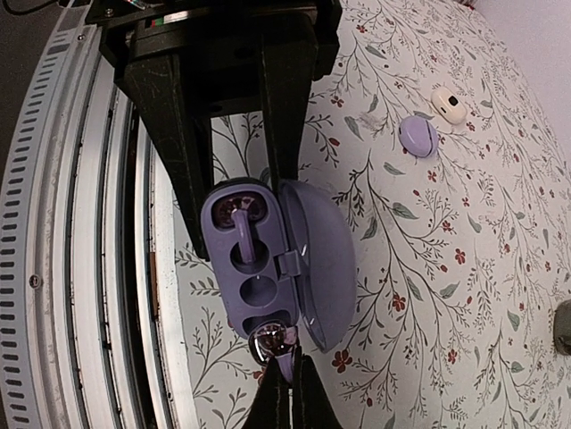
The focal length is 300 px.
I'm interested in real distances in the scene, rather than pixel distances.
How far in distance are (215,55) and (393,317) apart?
0.241 metres

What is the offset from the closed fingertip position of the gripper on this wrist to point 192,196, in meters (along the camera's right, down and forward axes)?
(-0.035, -0.058, 0.011)

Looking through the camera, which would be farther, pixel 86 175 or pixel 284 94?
pixel 86 175

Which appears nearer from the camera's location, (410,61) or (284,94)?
(284,94)

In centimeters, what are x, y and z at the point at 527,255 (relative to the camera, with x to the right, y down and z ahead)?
(32.3, 5.7, 31.6)

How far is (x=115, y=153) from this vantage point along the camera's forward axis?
235 mm

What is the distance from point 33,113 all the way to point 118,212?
157 mm

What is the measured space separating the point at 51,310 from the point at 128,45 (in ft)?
0.668

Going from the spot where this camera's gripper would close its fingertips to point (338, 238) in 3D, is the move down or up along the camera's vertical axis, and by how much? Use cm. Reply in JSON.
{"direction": "up", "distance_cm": 4.5}

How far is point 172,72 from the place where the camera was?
94 millimetres

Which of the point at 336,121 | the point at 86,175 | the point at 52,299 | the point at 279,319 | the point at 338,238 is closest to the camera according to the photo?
the point at 338,238

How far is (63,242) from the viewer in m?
0.199

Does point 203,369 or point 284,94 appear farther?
point 203,369

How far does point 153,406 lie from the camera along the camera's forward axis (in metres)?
0.184

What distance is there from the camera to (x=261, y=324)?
0.107 metres

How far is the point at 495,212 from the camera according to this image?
322mm

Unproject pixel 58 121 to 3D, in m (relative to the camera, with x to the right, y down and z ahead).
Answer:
(-0.220, -0.087, 0.227)

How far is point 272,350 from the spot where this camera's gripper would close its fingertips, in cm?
0.9

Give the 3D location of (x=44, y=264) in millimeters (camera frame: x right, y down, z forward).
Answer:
(-196, 42, 189)

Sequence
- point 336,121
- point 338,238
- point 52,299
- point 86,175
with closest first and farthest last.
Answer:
point 338,238
point 52,299
point 86,175
point 336,121

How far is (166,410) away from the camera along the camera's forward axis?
18.5 centimetres

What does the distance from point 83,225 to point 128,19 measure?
0.177m

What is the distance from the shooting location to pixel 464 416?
8.99 inches

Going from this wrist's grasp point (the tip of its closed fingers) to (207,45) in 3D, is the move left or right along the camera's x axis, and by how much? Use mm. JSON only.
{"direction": "left", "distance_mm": 30}

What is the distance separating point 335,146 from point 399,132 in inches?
3.17

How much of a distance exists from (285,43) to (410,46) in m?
0.402

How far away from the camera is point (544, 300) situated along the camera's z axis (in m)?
0.302
